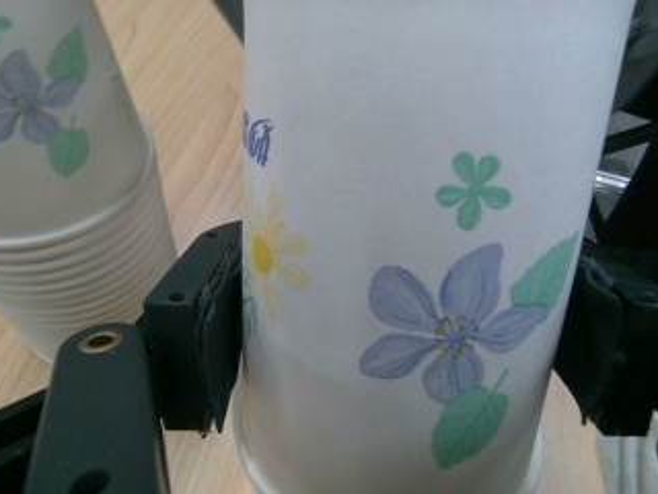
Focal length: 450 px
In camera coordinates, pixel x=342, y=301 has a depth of 2.5 in.
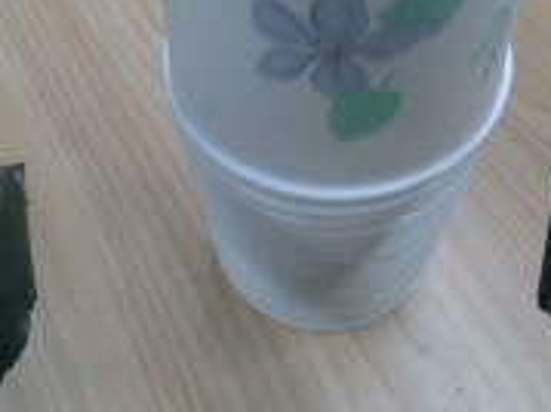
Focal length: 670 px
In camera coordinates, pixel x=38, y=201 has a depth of 9.5 in.
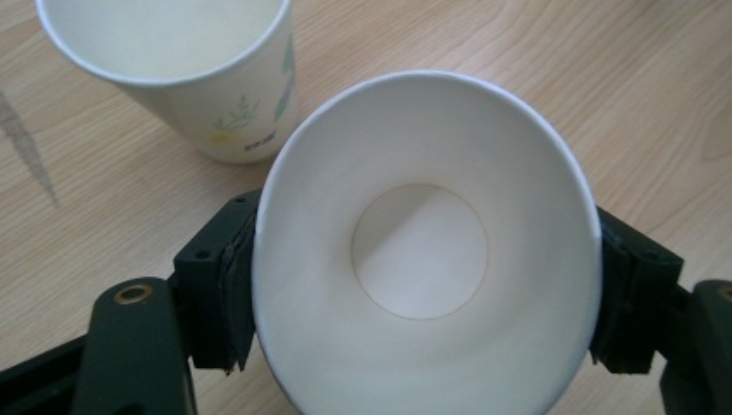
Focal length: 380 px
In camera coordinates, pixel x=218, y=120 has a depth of 4.9 in.
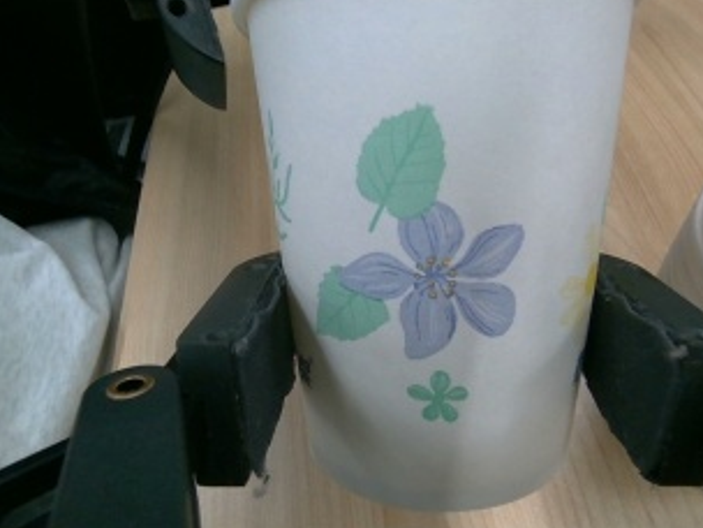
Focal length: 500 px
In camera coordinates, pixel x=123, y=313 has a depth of 10.4 in.
